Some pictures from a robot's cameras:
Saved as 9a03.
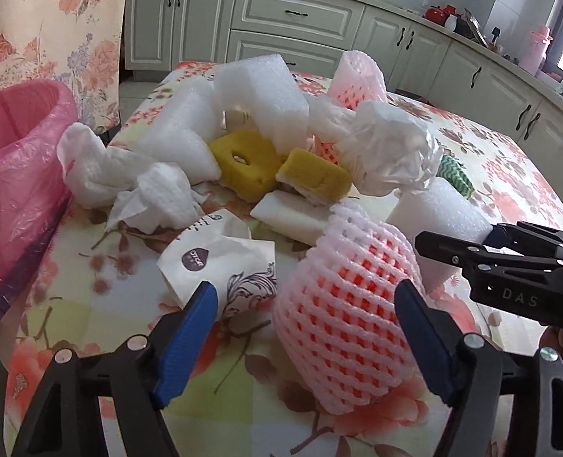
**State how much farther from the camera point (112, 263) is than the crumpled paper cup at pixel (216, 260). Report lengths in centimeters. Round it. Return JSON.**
{"answer_cm": 4}

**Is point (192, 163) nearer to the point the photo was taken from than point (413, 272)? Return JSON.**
{"answer": false}

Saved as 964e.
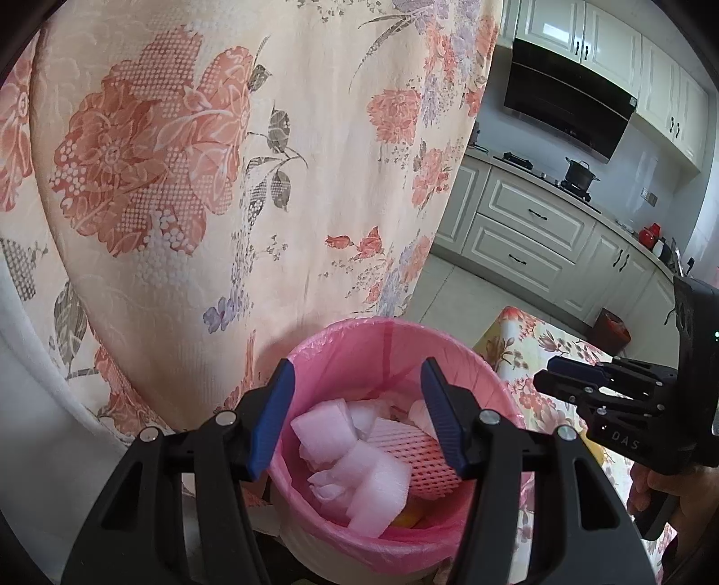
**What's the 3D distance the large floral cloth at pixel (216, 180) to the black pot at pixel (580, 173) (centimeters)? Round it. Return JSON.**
{"answer_cm": 202}

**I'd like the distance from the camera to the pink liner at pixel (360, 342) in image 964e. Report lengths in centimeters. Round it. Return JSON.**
{"answer_cm": 31}

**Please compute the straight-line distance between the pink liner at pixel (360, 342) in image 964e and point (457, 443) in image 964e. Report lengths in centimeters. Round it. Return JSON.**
{"answer_cm": 24}

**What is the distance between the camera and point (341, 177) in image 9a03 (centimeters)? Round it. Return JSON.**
{"answer_cm": 19}

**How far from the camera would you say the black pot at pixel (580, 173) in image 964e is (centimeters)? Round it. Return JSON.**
{"answer_cm": 123}

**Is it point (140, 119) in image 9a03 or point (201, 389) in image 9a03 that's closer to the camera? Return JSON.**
{"answer": "point (201, 389) in image 9a03"}

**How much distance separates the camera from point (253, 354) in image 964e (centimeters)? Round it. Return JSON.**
{"answer_cm": 23}

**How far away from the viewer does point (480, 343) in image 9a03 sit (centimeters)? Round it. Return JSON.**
{"answer_cm": 6}

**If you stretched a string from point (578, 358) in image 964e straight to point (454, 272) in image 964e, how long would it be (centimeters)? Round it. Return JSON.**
{"answer_cm": 144}

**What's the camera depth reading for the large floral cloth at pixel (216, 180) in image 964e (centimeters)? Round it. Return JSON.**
{"answer_cm": 10}

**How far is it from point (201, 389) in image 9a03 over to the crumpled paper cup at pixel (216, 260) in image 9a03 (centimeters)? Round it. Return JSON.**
{"answer_cm": 8}

